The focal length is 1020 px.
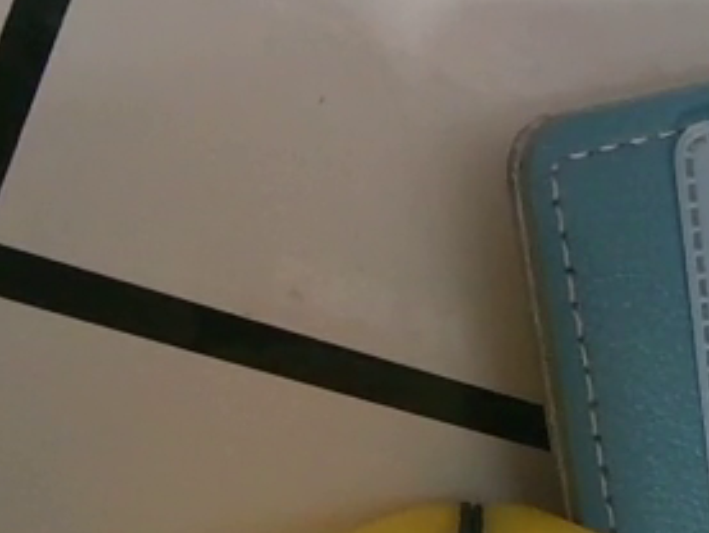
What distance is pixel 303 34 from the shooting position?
86 mm

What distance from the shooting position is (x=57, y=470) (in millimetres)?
87

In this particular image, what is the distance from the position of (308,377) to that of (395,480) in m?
0.013

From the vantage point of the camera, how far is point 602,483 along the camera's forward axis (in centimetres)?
8.7

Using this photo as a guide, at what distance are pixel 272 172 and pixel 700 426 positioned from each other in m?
0.043

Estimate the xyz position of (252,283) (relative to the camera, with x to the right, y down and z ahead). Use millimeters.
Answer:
(-9, 1, 88)

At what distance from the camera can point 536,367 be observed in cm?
9.6

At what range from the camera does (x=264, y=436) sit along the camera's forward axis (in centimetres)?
9.0

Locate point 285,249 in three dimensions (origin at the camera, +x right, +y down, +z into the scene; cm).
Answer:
(-0.6, -0.2, 8.8)

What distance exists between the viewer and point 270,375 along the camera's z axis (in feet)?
0.295

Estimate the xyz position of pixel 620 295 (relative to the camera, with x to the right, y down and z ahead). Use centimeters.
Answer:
(2.2, 0.2, 8.3)

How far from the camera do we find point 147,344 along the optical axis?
0.087 metres

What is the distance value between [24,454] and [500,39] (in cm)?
5.3

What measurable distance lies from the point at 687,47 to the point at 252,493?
5.8 centimetres

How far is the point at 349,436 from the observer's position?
0.092 m

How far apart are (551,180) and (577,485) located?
0.027m

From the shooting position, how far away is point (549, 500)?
0.323 ft
